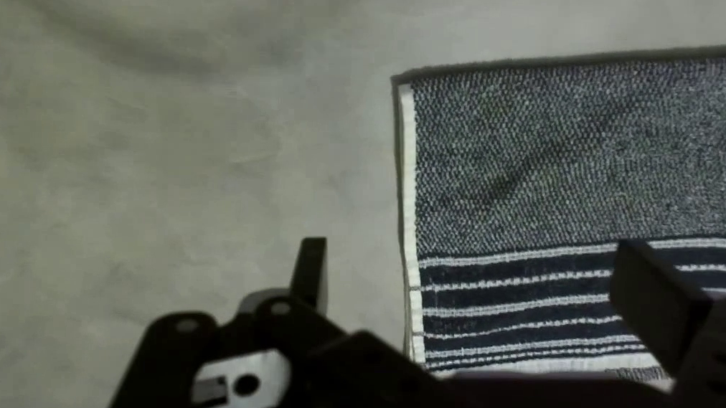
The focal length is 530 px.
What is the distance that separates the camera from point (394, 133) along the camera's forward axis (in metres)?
0.327

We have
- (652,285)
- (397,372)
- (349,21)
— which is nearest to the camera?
(397,372)

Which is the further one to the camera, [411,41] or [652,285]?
[411,41]

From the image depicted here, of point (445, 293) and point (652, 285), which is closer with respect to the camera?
point (652, 285)

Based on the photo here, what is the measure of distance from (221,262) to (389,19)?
196mm

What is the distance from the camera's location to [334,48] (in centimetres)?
30.5

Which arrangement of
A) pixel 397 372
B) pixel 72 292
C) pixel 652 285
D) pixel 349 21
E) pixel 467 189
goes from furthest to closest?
1. pixel 72 292
2. pixel 467 189
3. pixel 349 21
4. pixel 652 285
5. pixel 397 372

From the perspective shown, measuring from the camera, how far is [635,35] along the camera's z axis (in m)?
0.303

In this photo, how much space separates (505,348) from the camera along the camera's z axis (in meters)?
0.384

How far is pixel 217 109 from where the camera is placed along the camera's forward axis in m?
0.321

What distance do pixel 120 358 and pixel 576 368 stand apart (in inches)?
13.49

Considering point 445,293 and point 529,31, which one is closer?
point 529,31

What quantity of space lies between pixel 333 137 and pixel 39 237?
21.1 cm

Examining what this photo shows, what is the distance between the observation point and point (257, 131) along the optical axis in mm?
326

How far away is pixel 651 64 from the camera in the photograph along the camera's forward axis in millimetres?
303

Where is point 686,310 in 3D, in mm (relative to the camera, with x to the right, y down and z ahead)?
(77, 26, 124)

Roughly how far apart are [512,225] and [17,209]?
322 millimetres

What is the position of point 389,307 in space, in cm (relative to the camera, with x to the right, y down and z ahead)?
(2.0, 7.5, 38.2)

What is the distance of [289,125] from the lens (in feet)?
1.065

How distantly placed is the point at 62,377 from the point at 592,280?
1.309 feet

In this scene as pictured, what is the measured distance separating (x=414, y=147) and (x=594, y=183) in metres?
0.118

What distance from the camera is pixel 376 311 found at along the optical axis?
0.384 m

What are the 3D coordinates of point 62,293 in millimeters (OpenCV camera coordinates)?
(-211, 63, 378)
